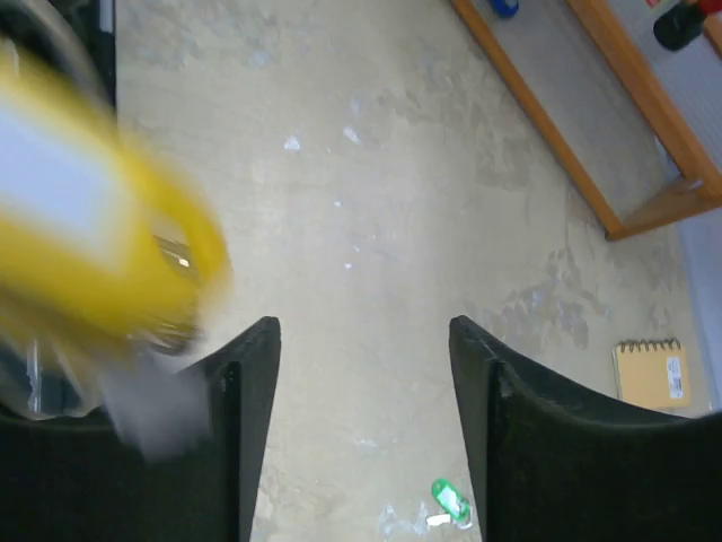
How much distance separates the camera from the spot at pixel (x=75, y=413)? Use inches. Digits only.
15.4

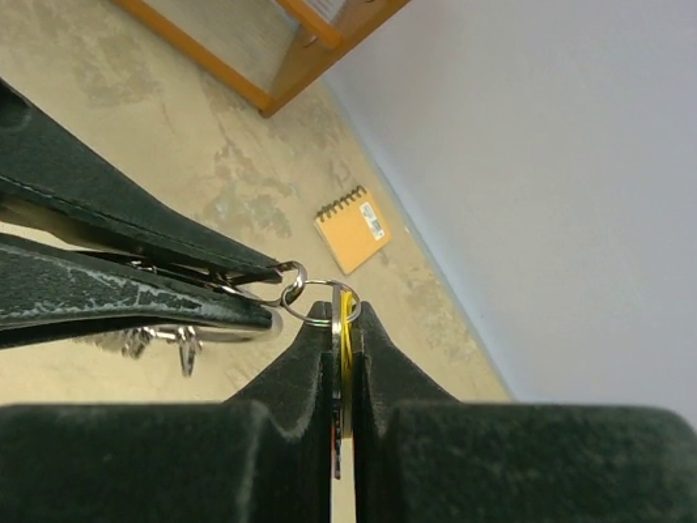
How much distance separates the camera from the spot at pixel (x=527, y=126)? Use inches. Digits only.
23.7

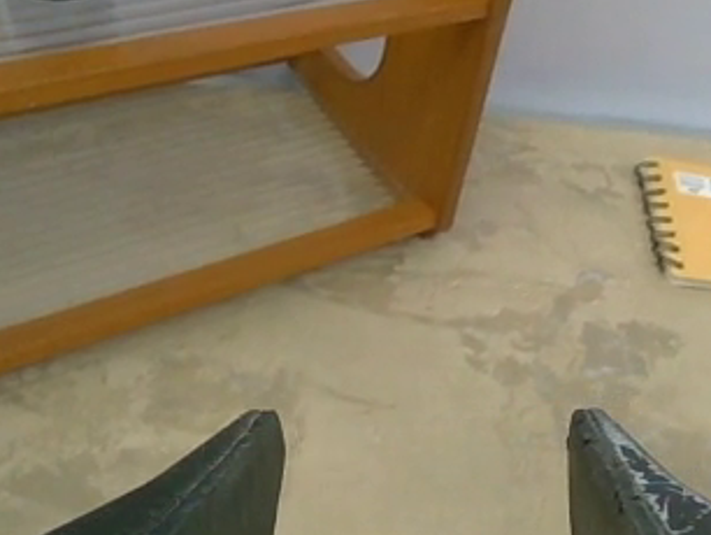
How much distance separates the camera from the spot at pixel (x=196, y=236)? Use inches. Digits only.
19.6

